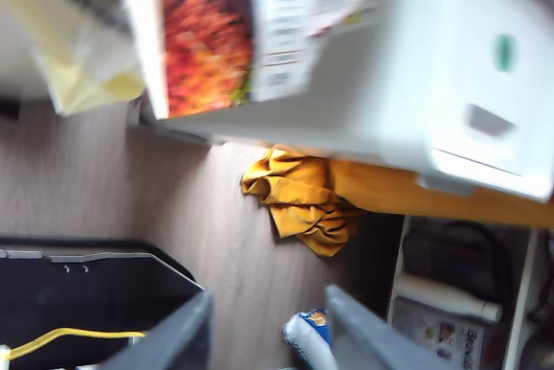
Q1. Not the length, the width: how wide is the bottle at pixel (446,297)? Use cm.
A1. 6.9 cm.

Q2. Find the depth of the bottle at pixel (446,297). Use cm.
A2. 115.8 cm.

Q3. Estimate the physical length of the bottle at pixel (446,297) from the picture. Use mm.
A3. 292 mm.

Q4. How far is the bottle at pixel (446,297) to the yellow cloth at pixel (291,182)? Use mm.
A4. 515 mm.

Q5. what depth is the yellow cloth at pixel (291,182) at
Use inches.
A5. 44.8 in.

